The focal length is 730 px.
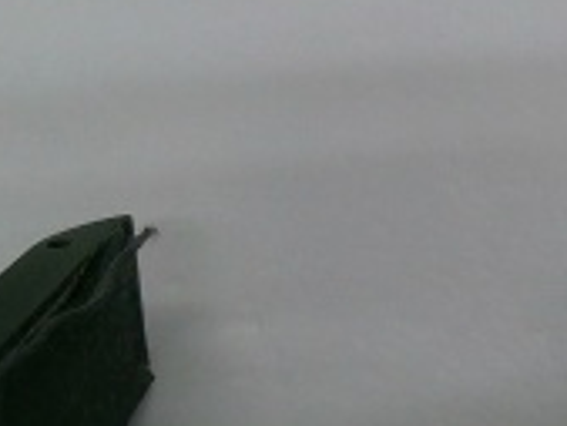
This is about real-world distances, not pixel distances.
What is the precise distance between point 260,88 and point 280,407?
0.057 m

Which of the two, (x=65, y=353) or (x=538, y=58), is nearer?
(x=65, y=353)

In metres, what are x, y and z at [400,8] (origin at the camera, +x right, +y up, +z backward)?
(0.022, 0.039, -0.137)

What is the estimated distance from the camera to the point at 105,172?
0.379ft

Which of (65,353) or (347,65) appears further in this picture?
(347,65)

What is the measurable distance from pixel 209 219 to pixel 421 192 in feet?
0.111

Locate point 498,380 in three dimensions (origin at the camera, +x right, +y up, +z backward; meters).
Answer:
(0.031, -0.024, -0.102)

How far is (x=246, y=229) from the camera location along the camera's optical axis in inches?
4.54

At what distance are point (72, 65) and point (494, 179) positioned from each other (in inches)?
3.10

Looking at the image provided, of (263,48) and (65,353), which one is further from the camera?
(263,48)

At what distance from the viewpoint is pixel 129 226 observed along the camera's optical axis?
99 millimetres

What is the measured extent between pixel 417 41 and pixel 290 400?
69mm

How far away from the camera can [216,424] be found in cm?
9.5

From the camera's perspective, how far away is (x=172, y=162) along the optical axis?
4.86 inches

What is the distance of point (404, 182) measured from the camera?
0.117 m

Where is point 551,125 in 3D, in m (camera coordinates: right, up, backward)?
(0.046, 0.015, -0.120)

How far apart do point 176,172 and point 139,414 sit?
41mm

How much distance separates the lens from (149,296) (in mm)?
103

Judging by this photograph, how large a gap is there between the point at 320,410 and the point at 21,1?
10.4cm

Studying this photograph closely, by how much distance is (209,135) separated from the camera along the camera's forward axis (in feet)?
0.413

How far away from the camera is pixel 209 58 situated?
13.5 centimetres
